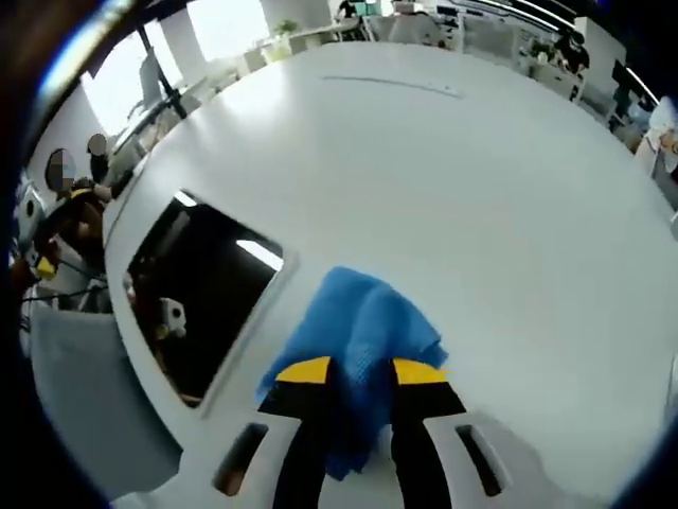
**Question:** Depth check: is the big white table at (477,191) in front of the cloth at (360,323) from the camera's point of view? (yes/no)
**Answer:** No

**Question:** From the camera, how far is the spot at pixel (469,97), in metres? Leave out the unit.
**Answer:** 0.277

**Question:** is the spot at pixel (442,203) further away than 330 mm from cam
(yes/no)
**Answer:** No

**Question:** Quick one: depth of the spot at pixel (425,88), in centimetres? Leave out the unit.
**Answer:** 29.5

